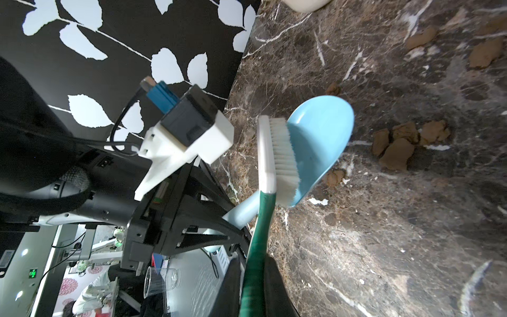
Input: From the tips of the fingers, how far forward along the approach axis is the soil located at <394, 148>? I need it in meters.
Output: 0.113 m forward.
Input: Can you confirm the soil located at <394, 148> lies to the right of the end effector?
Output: yes
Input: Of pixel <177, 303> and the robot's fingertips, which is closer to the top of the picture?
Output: The robot's fingertips.
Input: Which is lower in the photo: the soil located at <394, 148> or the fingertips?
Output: The fingertips.
